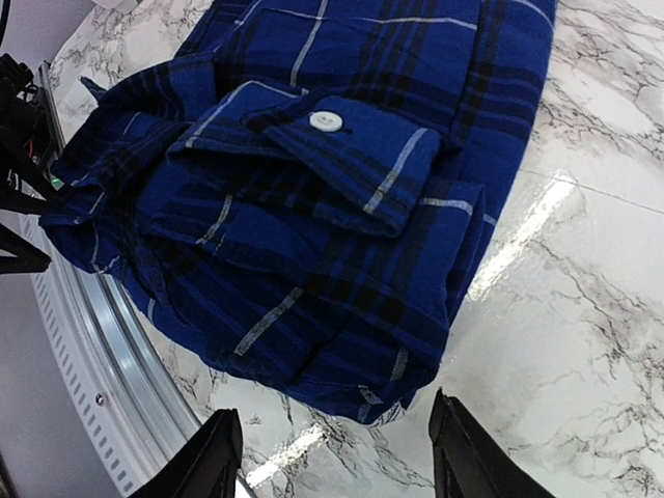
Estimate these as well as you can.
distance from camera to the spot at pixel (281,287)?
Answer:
Approximately 5.0 in.
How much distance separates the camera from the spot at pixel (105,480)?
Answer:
Approximately 8.6 in.
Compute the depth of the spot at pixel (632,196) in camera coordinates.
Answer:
Approximately 5.1 in.
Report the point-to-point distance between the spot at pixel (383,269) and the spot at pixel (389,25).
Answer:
Approximately 5.6 in.
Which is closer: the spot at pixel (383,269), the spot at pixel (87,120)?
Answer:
The spot at pixel (383,269).
